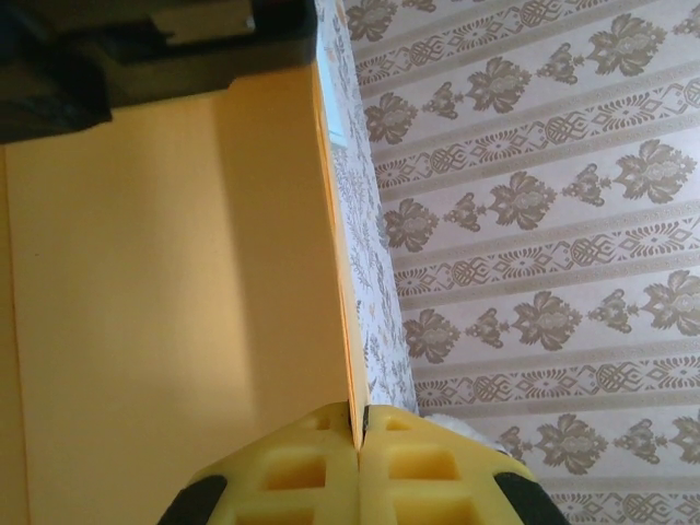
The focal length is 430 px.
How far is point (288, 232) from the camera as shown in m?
0.11

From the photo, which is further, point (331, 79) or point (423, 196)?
point (423, 196)

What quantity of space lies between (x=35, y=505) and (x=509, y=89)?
0.54m

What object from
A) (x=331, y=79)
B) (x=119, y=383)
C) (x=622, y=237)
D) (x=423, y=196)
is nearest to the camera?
(x=119, y=383)

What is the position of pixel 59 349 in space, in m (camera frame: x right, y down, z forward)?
(-0.077, 0.023, 0.111)

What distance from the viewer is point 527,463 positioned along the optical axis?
19.52 inches

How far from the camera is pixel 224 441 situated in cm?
11.2

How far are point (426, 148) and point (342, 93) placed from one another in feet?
0.44

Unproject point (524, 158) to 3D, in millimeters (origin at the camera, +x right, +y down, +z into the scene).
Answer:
(200, -122, 496)

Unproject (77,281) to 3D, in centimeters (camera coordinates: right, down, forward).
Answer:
(-7.3, 0.5, 11.2)

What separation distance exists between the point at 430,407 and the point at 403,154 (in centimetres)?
32.1

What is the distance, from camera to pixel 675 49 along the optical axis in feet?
1.46

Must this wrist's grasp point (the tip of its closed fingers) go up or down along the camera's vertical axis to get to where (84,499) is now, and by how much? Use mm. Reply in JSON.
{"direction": "down", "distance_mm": 27}

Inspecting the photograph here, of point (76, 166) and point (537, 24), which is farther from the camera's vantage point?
point (537, 24)

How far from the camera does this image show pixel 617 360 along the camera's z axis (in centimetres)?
46.4

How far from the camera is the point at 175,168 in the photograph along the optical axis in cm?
11.2

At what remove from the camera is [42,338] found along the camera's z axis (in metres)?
0.11

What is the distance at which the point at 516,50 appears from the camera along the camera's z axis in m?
0.50

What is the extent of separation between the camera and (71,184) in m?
0.11

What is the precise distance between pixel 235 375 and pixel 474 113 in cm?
48.8

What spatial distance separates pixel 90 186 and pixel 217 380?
0.06 meters

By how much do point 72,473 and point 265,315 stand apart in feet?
0.21

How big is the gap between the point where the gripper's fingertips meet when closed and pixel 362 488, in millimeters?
34

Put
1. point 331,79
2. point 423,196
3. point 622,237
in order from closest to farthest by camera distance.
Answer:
point 331,79
point 622,237
point 423,196

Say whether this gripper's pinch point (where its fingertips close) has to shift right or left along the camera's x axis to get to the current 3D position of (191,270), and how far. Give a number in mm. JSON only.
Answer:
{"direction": "left", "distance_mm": 44}

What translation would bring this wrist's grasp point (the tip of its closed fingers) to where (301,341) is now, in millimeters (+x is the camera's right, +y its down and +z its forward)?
(-15, -15, 17)

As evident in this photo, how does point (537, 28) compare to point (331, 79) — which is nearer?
point (331, 79)
